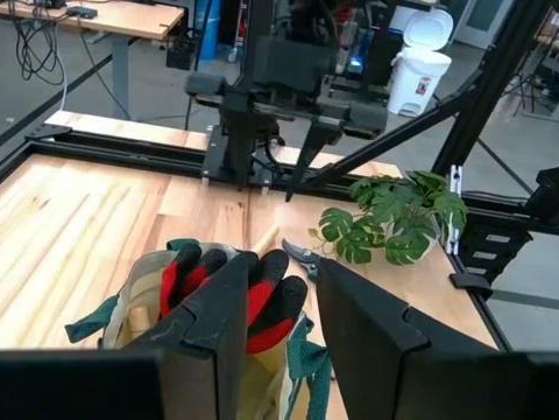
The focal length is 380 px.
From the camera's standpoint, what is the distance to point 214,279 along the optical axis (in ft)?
0.293

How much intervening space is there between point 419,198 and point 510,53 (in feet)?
0.815

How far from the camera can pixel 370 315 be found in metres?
0.071

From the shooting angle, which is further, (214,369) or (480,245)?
(480,245)

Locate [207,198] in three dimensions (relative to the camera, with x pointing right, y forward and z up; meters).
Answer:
(-0.121, 0.625, 0.018)

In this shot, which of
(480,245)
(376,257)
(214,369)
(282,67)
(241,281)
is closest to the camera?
(214,369)

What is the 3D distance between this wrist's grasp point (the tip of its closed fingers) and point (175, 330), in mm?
50

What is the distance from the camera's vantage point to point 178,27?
2069 millimetres

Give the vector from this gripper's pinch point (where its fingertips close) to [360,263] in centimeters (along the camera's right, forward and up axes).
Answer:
(11.5, 44.9, -5.7)

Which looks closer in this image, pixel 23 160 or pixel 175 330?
pixel 175 330

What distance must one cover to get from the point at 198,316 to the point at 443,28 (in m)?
4.147

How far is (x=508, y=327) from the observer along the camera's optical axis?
1.752 m

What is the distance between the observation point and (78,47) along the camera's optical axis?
11.789ft

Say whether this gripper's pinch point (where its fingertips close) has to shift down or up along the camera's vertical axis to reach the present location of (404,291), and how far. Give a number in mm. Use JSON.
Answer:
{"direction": "down", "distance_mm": 95}

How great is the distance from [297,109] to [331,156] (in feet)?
1.721

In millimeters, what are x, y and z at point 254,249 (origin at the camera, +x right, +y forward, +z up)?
(-37, 538, -56)

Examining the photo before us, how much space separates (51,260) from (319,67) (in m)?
0.396

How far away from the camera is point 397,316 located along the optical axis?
0.232ft

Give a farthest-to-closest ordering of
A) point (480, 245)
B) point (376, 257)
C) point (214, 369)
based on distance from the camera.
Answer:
1. point (480, 245)
2. point (376, 257)
3. point (214, 369)

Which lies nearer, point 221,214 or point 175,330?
point 175,330

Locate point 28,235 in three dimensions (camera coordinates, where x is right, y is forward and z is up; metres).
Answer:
(-0.336, 0.477, -0.034)

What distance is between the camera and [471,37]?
5.185m

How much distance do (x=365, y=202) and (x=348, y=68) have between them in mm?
3664

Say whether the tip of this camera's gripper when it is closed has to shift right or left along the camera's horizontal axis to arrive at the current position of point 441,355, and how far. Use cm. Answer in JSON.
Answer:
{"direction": "right", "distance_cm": 2.2}

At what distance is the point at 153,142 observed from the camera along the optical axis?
2.308ft

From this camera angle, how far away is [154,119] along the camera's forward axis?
8.696 feet

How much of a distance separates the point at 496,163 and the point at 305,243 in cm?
318.6
